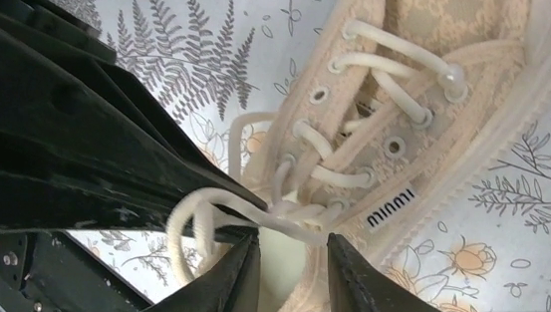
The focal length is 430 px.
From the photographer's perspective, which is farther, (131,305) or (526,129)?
(131,305)

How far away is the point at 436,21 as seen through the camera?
0.603 ft

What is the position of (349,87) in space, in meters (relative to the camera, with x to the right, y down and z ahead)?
(0.030, -0.027, 0.174)

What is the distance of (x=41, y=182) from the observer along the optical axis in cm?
11.2

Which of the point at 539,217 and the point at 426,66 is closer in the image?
the point at 426,66

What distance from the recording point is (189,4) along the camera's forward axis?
0.300 m

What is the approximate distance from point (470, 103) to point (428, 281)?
0.105 m

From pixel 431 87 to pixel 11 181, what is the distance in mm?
140

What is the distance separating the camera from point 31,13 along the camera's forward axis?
4.95 inches

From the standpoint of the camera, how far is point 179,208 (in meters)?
0.135

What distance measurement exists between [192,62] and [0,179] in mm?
208

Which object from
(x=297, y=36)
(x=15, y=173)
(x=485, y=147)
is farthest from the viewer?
(x=297, y=36)

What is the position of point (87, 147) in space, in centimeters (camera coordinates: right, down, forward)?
(-5.0, -0.2, 11.6)

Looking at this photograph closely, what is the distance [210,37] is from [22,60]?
20.2 cm

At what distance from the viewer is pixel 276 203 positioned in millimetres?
176

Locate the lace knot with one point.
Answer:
(287,213)

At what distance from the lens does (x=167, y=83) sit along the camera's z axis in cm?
31.4

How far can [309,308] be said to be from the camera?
0.190 m
